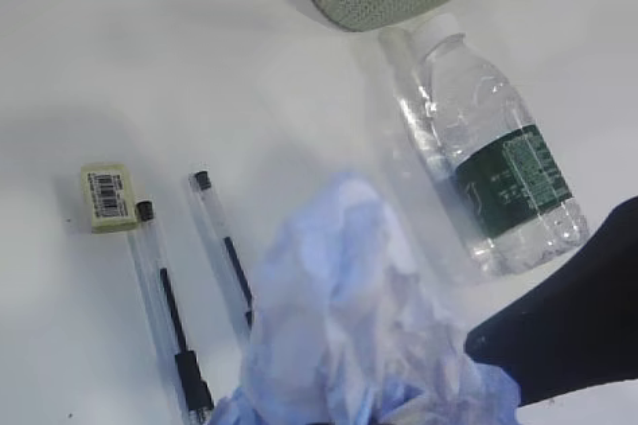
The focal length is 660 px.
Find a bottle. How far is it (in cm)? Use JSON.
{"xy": [525, 214], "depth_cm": 42.1}
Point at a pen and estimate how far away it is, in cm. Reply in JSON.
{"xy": [202, 184], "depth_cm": 36.7}
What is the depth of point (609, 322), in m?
0.196
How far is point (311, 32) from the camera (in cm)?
43.3
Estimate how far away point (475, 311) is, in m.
0.436
